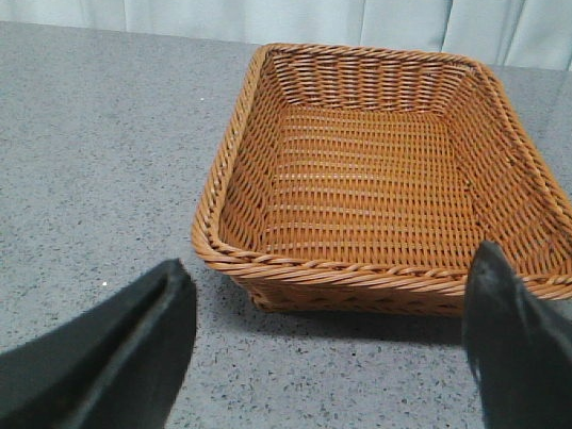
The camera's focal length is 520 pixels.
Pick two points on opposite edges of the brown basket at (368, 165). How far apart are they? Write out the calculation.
True span ≈ 24.5 cm
Edges: (209, 175), (557, 184)
Span in pixels = sqrt((557 - 209)^2 + (184 - 175)^2) = 348 px
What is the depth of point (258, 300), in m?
0.332
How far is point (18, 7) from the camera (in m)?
0.704
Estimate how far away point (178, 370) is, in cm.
10.0
